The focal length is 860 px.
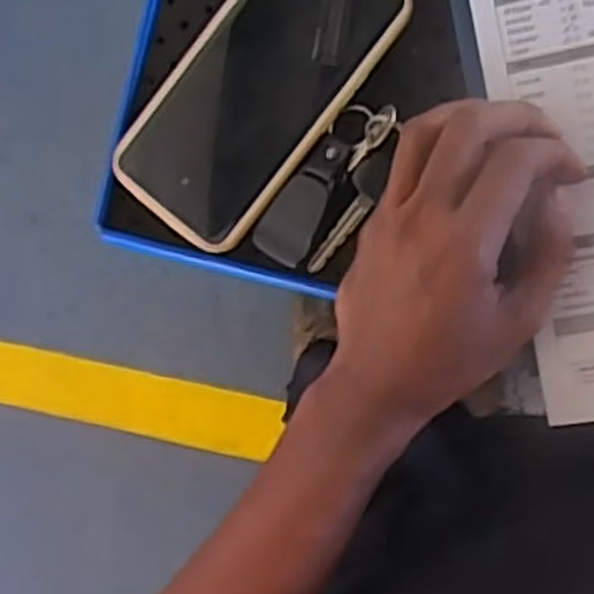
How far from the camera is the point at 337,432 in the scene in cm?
38.5

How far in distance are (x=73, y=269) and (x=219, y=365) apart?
0.291 m

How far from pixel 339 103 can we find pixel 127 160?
4.60 inches

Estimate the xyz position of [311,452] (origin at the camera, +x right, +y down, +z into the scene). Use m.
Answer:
(0.007, 0.070, 0.392)

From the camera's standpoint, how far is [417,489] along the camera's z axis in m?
0.464

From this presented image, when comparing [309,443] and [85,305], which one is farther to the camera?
[85,305]

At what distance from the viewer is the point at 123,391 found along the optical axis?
5.029ft

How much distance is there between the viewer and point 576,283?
0.398 m

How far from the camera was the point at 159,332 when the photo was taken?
145.8cm

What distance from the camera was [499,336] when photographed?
369 mm

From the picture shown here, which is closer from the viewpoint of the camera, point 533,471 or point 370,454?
point 370,454

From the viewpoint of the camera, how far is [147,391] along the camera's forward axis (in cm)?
152.6

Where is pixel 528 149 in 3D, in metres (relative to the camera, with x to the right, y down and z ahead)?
(0.100, -0.064, 0.363)

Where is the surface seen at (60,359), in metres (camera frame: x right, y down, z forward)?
(-0.409, 0.108, 1.538)

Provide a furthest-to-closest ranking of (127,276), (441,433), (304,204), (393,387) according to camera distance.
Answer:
1. (127,276)
2. (441,433)
3. (304,204)
4. (393,387)

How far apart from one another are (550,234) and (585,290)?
1.47 inches

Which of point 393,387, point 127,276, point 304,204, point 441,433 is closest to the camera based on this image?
point 393,387

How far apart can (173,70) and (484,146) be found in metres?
0.179

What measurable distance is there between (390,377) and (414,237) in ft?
0.207

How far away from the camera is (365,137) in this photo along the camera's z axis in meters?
0.422

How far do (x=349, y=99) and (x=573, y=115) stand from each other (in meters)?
0.111

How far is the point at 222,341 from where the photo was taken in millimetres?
1472
